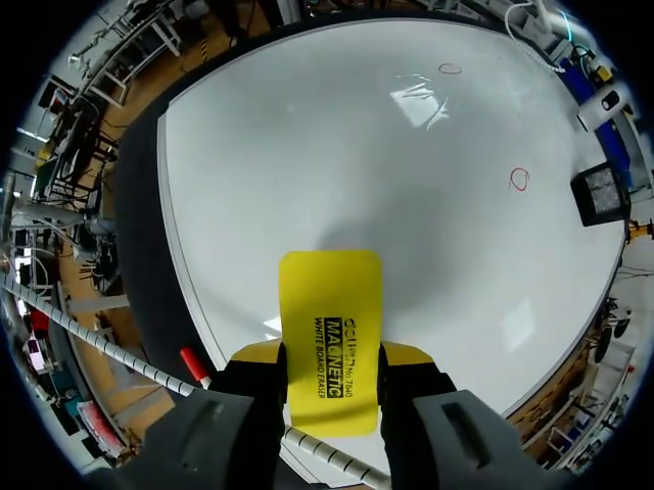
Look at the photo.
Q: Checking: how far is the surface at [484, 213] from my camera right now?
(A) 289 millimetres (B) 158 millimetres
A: B
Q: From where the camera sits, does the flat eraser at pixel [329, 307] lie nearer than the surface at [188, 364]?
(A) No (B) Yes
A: B
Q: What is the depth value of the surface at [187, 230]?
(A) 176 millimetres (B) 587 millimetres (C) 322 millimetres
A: A
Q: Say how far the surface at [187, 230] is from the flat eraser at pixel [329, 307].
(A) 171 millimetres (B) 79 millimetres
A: A
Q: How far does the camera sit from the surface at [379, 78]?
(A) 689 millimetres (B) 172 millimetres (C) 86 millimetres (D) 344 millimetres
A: B
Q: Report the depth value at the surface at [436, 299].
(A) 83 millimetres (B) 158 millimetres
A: B
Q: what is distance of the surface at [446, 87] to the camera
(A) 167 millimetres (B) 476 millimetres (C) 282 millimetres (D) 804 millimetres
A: A
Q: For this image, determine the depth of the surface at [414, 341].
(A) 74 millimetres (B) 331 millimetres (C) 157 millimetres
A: C
